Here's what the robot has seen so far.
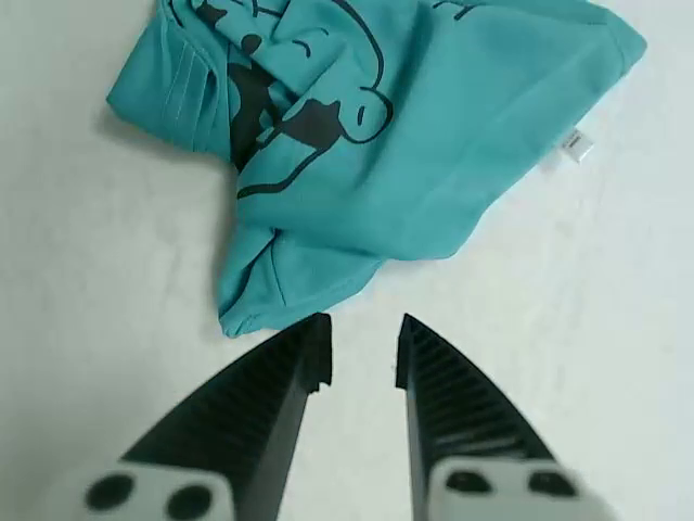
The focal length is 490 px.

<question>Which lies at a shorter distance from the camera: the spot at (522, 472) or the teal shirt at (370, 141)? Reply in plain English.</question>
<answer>In the comparison between the spot at (522, 472) and the teal shirt at (370, 141), the closer to the camera is the spot at (522, 472).</answer>
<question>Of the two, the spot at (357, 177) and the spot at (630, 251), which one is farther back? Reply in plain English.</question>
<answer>Out of the spot at (357, 177) and the spot at (630, 251), the one further from the camera is the spot at (630, 251).</answer>
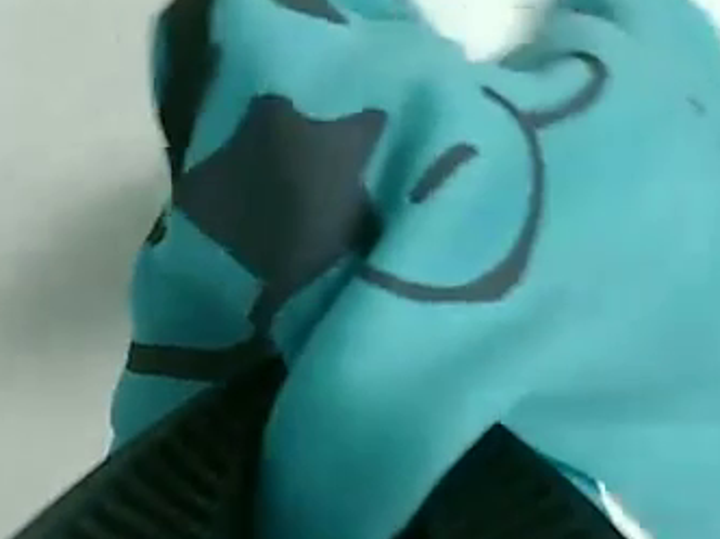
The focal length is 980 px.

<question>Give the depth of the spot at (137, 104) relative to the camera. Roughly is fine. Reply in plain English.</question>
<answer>The distance between the lens and the spot at (137, 104) is 33 cm.</answer>
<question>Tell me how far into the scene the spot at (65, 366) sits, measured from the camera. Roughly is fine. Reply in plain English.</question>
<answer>The distance between the lens and the spot at (65, 366) is 31 cm.</answer>
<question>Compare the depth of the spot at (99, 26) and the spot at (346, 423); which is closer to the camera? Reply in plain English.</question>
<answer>Looking at the spot at (99, 26) and the spot at (346, 423), what sits nearer the lens is the spot at (346, 423).</answer>
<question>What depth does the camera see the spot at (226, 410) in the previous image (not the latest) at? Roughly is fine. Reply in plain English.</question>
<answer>The spot at (226, 410) in the previous image (not the latest) has a depth from the camera of 10 cm.</answer>
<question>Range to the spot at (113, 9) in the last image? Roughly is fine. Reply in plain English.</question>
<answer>The distance from the camera to the spot at (113, 9) in the last image is 33 cm.</answer>
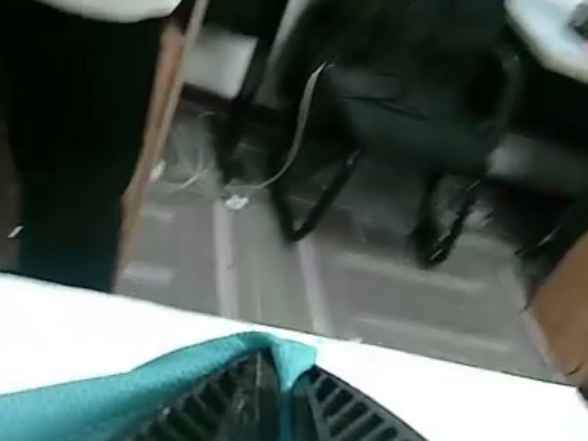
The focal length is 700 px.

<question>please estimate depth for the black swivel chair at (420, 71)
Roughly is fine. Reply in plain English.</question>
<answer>The picture puts the black swivel chair at (420, 71) at a depth of 204 cm.</answer>
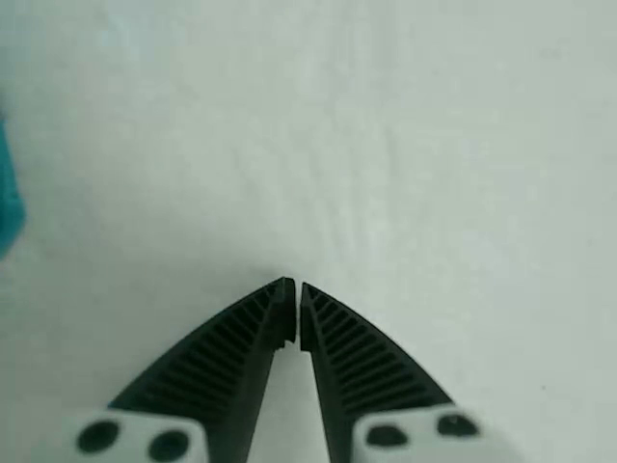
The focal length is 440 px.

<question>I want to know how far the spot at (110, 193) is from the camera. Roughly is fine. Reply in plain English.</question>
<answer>From where the picture was taken, the spot at (110, 193) is about 14 cm away.</answer>
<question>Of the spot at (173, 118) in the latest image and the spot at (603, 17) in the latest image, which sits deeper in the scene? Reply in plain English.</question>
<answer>Of the pair the spot at (173, 118) in the latest image and the spot at (603, 17) in the latest image, the one farther out is the spot at (603, 17) in the latest image.</answer>
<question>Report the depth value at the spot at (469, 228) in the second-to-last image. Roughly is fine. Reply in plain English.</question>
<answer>The picture puts the spot at (469, 228) in the second-to-last image at a depth of 236 cm.</answer>
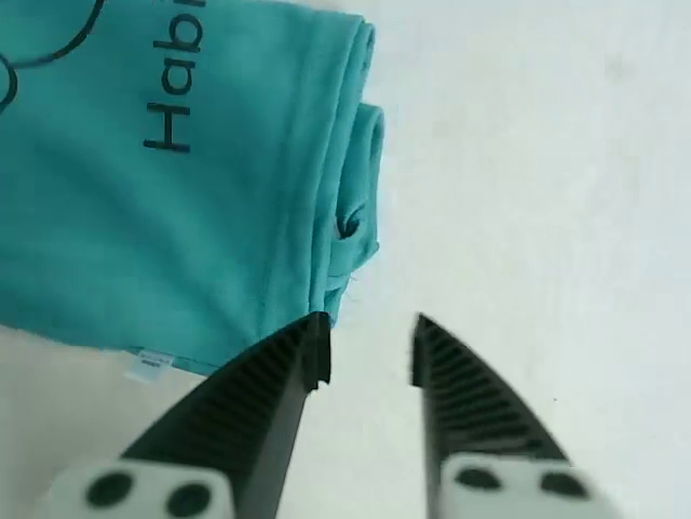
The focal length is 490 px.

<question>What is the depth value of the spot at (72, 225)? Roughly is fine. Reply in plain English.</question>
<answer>By my estimate, the spot at (72, 225) is 20 cm from the camera.</answer>
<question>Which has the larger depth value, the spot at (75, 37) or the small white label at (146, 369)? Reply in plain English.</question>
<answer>Of the spot at (75, 37) and the small white label at (146, 369), the one with the larger depth is the small white label at (146, 369).</answer>
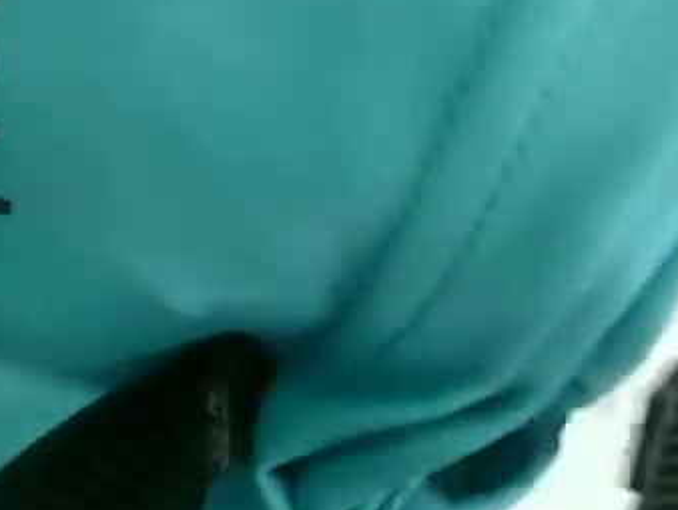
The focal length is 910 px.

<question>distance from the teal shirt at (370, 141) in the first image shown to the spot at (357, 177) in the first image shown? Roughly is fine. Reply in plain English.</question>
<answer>The teal shirt at (370, 141) in the first image shown and the spot at (357, 177) in the first image shown are 2 cm apart.</answer>
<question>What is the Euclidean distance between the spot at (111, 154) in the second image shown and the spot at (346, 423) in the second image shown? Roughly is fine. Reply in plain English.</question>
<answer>In the real scene, the spot at (111, 154) in the second image shown and the spot at (346, 423) in the second image shown are separated by 23 cm, point to point.</answer>
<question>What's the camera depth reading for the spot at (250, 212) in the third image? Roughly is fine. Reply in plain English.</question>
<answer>The distance between the lens and the spot at (250, 212) in the third image is 200 cm.</answer>
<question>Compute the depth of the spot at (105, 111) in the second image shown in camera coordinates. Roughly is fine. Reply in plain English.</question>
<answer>The spot at (105, 111) in the second image shown has a depth from the camera of 32 cm.</answer>
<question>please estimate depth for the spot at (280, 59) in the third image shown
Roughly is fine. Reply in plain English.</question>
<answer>Looking through the camera, the spot at (280, 59) in the third image shown is about 221 cm away.</answer>
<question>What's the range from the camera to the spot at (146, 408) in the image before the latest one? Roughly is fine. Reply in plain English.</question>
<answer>In camera coordinates, the spot at (146, 408) in the image before the latest one has a depth of 23 cm.</answer>
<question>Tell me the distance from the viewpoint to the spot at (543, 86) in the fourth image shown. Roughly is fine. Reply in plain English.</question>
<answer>The distance between the lens and the spot at (543, 86) in the fourth image shown is 16 cm.</answer>
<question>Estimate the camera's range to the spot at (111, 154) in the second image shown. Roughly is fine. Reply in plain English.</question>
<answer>Relative to the camera, the spot at (111, 154) in the second image shown sits at a depth of 32 cm.</answer>
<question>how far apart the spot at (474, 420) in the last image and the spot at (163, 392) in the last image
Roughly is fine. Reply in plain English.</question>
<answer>The estimated distance from the spot at (163, 392) in the last image to the spot at (474, 420) in the last image is 4 cm.</answer>
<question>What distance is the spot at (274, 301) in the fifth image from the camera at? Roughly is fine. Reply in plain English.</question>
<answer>The range from the camera to the spot at (274, 301) in the fifth image is 20 cm.</answer>
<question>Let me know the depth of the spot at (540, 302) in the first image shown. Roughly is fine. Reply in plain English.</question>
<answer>The estimated depth of the spot at (540, 302) in the first image shown from the camera is 25 cm.</answer>
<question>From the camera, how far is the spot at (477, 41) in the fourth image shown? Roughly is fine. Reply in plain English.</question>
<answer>The distance between the camera and the spot at (477, 41) in the fourth image shown comes out to 16 cm.</answer>
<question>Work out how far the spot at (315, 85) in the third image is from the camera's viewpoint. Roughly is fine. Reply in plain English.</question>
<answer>The spot at (315, 85) in the third image appears at a camera distance of 199 cm.</answer>
